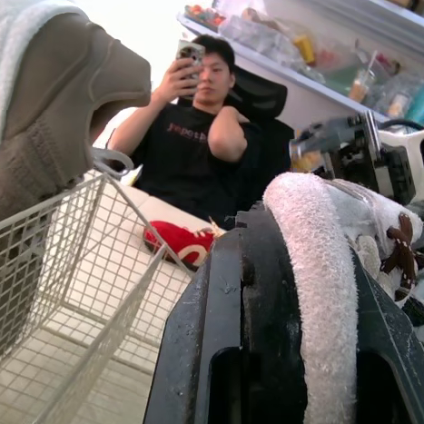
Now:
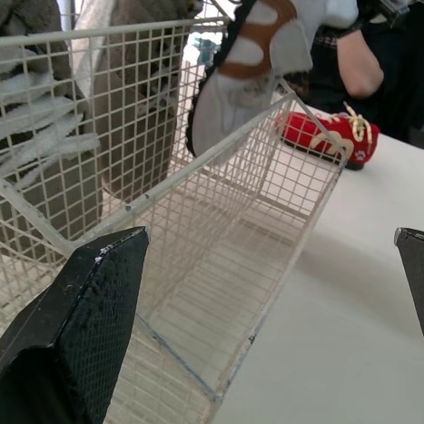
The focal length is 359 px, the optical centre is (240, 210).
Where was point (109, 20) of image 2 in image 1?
out of view
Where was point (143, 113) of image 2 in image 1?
[7, 276]
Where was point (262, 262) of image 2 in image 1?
[128, 407]
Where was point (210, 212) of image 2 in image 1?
[74, 361]
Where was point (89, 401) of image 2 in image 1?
on the gripper
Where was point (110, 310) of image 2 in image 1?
on the gripper
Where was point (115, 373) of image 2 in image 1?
on the gripper
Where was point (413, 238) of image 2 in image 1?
on the gripper
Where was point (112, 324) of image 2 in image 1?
on the gripper
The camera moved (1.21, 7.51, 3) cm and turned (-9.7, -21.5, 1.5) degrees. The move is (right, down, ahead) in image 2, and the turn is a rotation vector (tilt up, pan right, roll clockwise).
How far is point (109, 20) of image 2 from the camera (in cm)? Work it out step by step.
Match in image 1: out of view, so can't triangulate
Depth by eye: about 23.9 cm
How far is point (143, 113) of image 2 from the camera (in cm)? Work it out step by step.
Match in image 1: (7, 276)
Lens distortion: small
Corrected for the turn = (7, 276) rotated by (9.7, 21.5, -1.5) degrees = (170, 212)
Disparity in y = 212 - 113 = 99 px
Pixels from centre = 212 - 210 = 2 px
Depth = (focal length * move down - pixels from centre * move ahead) / disparity = (359 * 7.51 - 2 * 3) / 99 = (2696.09 - 6) / 99 = 2690.09 / 99 = 27.2 cm
